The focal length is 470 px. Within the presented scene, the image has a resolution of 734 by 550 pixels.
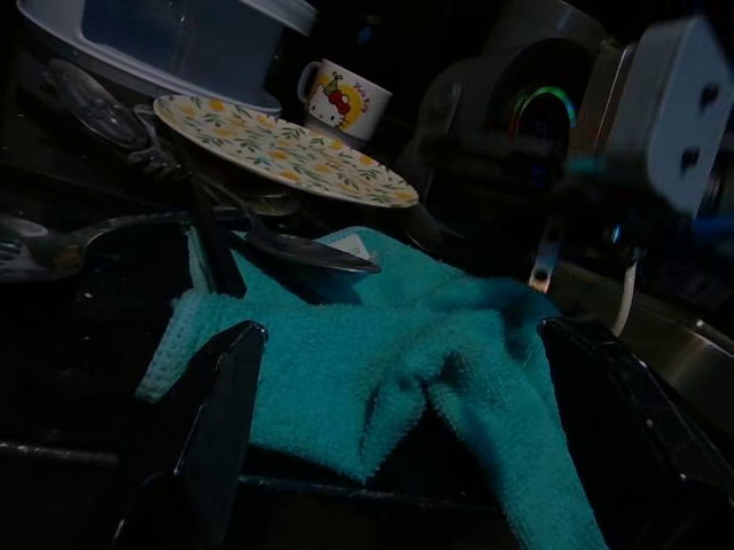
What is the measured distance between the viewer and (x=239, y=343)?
0.092m

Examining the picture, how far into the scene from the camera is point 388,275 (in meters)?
0.231

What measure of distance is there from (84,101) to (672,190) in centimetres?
30.5

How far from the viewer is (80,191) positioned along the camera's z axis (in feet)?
0.726

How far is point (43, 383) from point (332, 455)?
7.8cm

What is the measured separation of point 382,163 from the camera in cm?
55.2

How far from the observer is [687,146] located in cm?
15.2

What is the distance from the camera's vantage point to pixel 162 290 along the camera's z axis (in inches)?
6.63

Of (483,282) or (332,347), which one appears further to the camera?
(483,282)

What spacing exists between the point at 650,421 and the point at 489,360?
0.270 feet

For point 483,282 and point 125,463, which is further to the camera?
point 483,282

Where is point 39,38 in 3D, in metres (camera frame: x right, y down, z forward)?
(-0.279, -0.193, 0.382)

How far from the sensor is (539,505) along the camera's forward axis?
14.5 centimetres

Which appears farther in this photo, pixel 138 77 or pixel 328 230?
pixel 138 77

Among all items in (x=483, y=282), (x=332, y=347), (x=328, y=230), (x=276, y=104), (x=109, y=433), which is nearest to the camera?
(x=109, y=433)

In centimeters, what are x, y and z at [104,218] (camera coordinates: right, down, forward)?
(-12.9, -2.5, 21.8)

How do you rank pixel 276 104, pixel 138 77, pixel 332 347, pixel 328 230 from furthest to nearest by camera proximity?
pixel 276 104 > pixel 138 77 > pixel 328 230 > pixel 332 347

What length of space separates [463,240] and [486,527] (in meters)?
0.308

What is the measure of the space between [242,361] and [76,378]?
0.196 ft

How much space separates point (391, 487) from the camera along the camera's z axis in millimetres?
143

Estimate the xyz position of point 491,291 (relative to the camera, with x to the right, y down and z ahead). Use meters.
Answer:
(0.048, 0.008, 0.191)

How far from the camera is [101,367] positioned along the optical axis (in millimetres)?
126

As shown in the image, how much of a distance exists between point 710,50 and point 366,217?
21.5 centimetres
